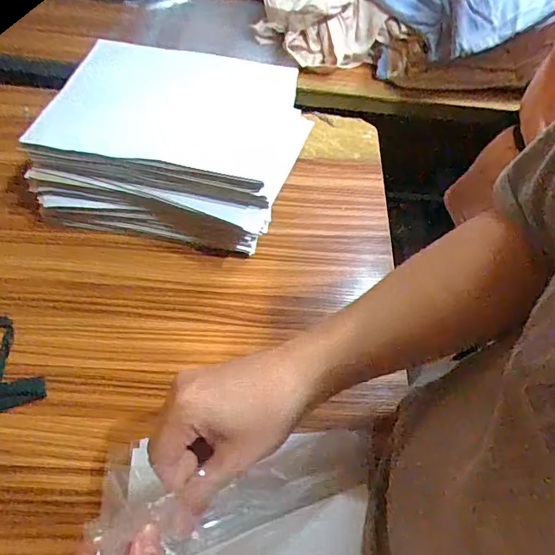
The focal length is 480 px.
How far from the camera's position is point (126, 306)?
527mm

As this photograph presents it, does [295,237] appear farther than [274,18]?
No

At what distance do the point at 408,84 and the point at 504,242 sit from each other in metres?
0.514

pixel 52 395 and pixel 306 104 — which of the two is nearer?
pixel 52 395

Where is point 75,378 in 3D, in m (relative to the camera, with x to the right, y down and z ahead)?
(-0.199, 0.099, 0.477)

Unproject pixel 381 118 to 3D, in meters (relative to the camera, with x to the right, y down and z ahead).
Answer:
(0.172, -0.264, 0.804)

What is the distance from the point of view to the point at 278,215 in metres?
0.617

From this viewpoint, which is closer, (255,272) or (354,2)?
(255,272)

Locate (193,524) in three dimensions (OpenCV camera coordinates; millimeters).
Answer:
(-57, 165, 325)

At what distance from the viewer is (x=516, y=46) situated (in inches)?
29.16

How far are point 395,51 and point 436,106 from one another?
11.0cm

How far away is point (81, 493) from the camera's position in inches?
16.64

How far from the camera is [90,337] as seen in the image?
50.3 cm

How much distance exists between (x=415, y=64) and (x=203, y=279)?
0.499 meters

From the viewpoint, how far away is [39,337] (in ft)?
1.632

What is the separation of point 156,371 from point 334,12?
614 mm

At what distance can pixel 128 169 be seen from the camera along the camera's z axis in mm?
490

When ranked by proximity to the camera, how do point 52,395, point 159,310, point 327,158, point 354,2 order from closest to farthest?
point 52,395 < point 159,310 < point 327,158 < point 354,2

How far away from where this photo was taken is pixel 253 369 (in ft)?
1.123

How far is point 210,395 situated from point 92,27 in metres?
0.671

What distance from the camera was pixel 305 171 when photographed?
0.660 meters

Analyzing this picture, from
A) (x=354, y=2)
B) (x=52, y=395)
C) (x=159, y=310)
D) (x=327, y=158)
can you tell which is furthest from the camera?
(x=354, y=2)

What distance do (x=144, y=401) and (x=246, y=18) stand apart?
0.639m
